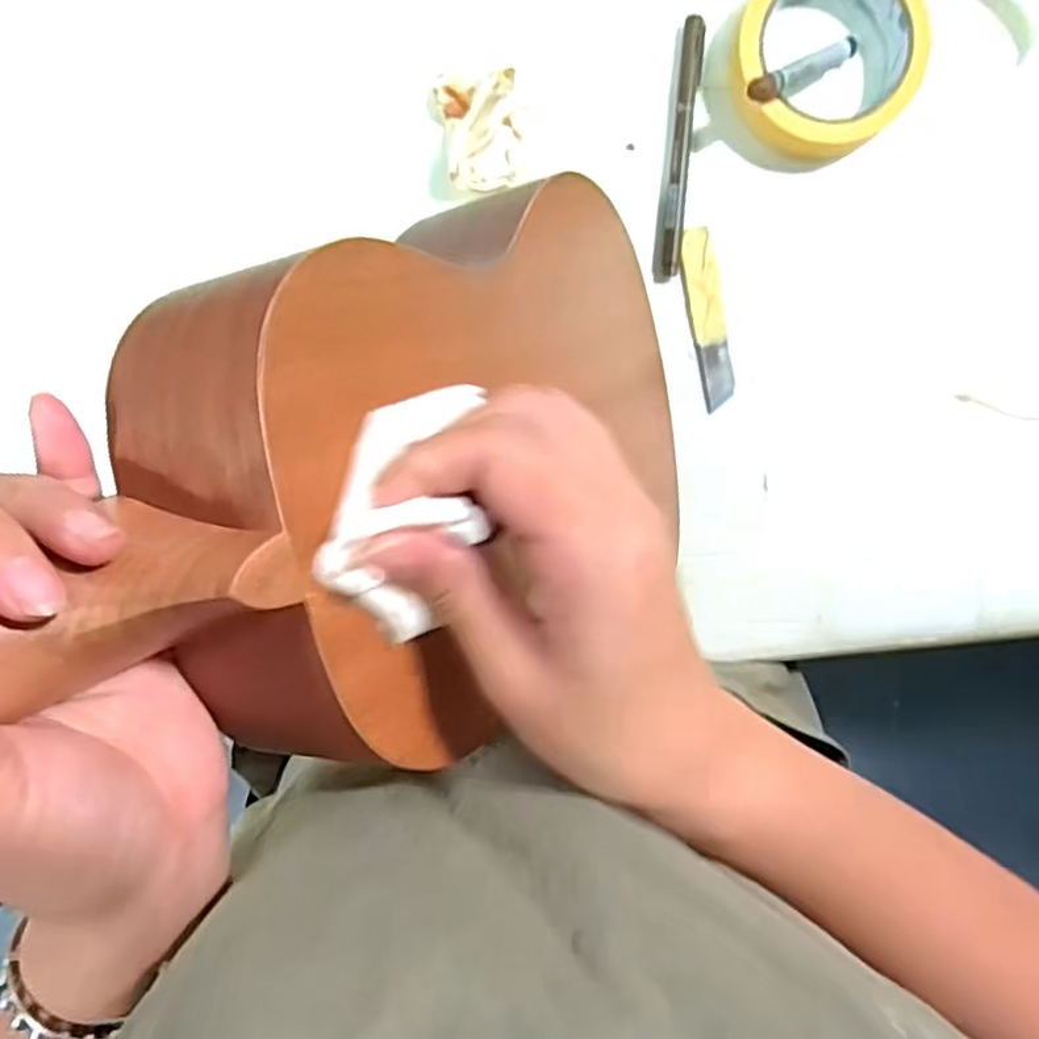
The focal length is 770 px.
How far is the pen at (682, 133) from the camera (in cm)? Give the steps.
Opposite edges: (693, 15), (663, 283)
True size across the line of sight ~ 15.1 cm
Size in the image = sqrt((693 - 663)**2 + (283 - 15)**2) = 270 px
Distance = focal length * true size / size in the image = 770 * 15.1 / 270 = 43.1 cm
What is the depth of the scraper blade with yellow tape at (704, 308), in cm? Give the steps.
Opposite edges: (692, 227), (721, 406)
True size across the line of sight ~ 10.3 cm
Size in the image = sqrt((721 - 692)**2 + (406 - 227)**2) = 181 px
Distance = focal length * true size / size in the image = 770 * 10.3 / 181 = 43.8 cm
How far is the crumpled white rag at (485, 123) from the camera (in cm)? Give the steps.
Opposite edges: (479, 72), (479, 195)
True size across the line of sight ~ 6.7 cm
Size in the image = 195 - 72 = 123 px
Distance = focal length * true size / size in the image = 770 * 6.7 / 123 = 41.9 cm
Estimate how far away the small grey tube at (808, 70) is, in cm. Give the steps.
Opposite edges: (747, 95), (857, 50)
True size across the line of sight ~ 6.4 cm
Size in the image = sqrt((857 - 747)**2 + (95 - 50)**2) = 119 px
Distance = focal length * true size / size in the image = 770 * 6.4 / 119 = 41.4 cm
